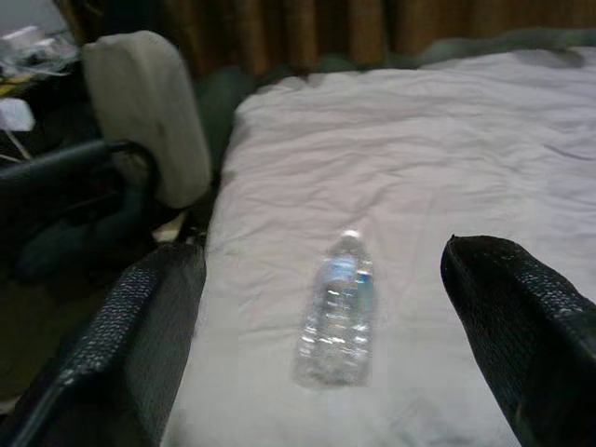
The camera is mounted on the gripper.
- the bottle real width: 73mm.
